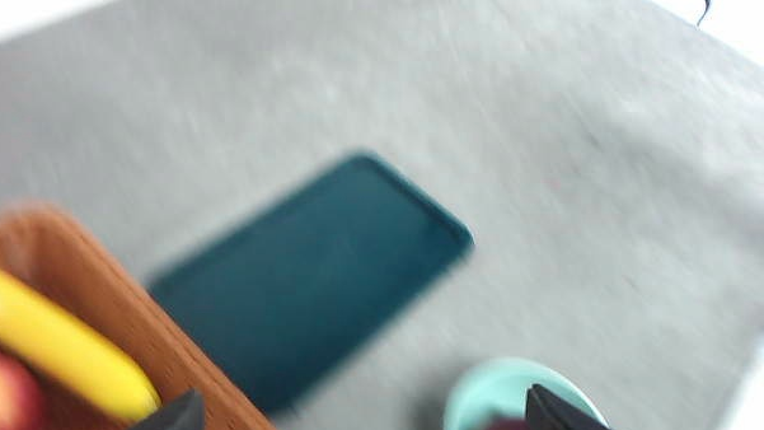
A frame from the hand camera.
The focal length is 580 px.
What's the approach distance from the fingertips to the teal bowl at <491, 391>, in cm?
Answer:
29.7 cm from the fingertips.
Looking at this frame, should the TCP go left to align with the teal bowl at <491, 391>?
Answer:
No.
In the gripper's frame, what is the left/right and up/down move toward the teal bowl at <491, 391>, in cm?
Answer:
It's 10.0 cm right and 18.8 cm down in the gripper's frame.
